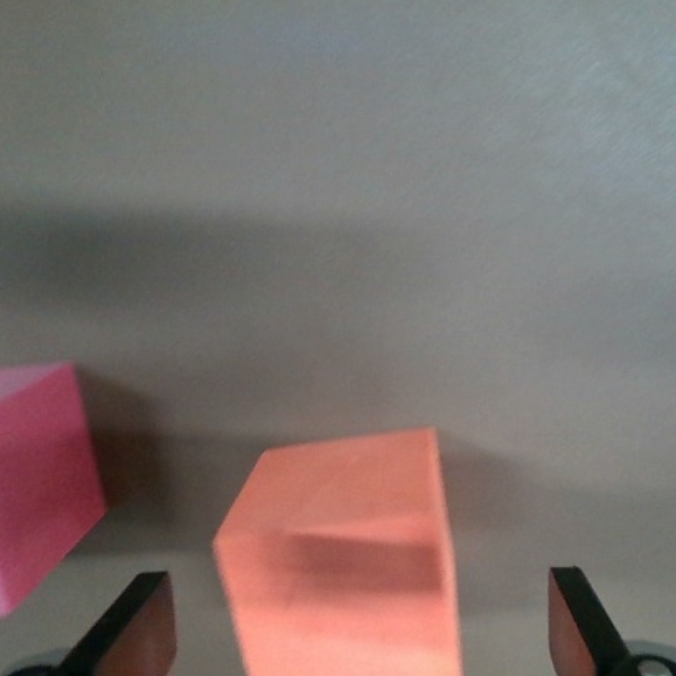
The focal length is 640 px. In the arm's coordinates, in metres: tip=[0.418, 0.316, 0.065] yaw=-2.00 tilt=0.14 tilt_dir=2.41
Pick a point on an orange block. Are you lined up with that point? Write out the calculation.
Orange block: pixel (343, 581)
Where the gripper would land: (364, 566)
Offset right in the picture ~ -0.006 m
Offset up in the picture ~ -0.005 m
Picture right, in the arm's axes = (cos(yaw), sin(yaw)) = (cos(-2.00), sin(-2.00)) = (-0.416, -0.909)
Picture up, in the arm's axes = (-sin(yaw), cos(yaw)) = (0.909, -0.416)
Move = offset right * picture right + offset up * picture up = -0.006 * (-0.416, -0.909) + (-0.005) * (0.909, -0.416) = (-0.002, 0.008) m
New position = tip + move = (0.418, 0.316) + (-0.002, 0.008) = (0.416, 0.324) m
Length of the move = sqrt((-0.002)**2 + 0.008**2) = 0.008 m
Lined up (within 0.02 m)? 0.008 < 0.02, so yes
